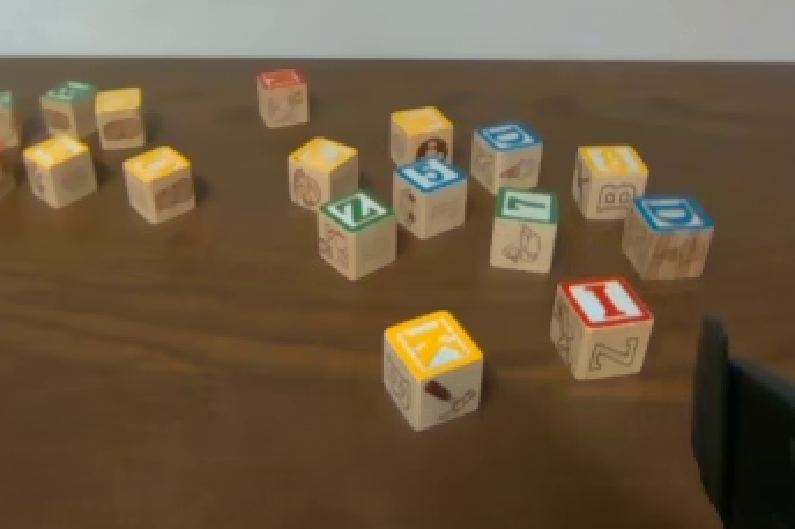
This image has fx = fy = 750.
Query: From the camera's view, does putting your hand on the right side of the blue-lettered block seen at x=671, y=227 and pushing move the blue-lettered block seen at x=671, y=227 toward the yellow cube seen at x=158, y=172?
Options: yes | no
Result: yes
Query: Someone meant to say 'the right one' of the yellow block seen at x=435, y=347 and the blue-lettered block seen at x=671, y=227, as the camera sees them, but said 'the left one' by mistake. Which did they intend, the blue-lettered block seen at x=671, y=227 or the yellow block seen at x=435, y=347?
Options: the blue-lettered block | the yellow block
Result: the blue-lettered block
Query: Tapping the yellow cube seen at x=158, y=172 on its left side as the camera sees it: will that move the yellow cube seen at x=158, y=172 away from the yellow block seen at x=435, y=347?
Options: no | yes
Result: no
